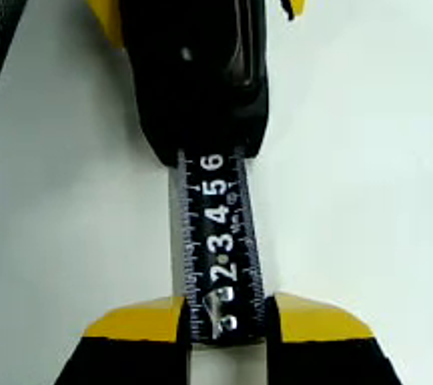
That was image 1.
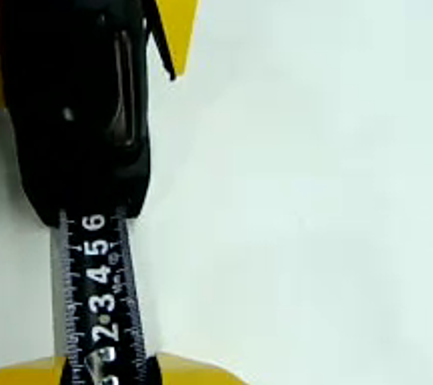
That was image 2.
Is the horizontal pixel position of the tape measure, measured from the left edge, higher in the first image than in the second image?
yes
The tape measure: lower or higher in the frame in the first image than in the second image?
higher
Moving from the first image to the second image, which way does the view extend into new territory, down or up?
up
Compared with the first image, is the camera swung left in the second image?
no
